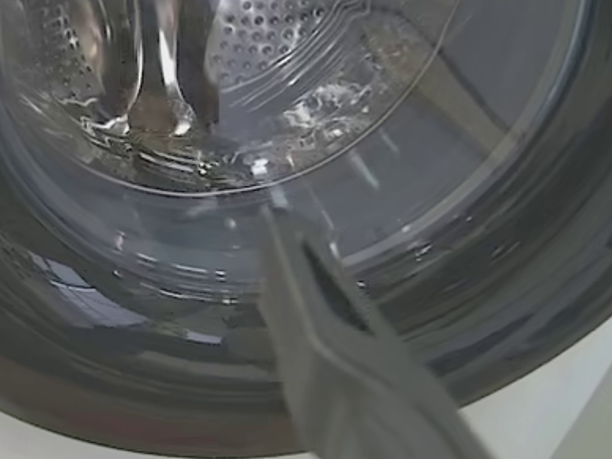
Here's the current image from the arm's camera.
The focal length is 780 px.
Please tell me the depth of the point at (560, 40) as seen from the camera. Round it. Around 40 cm.
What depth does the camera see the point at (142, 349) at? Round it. Around 40 cm.
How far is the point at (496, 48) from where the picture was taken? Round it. Around 41 cm.
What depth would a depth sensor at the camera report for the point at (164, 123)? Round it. Around 39 cm.
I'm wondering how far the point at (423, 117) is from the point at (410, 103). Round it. Around 1 cm.
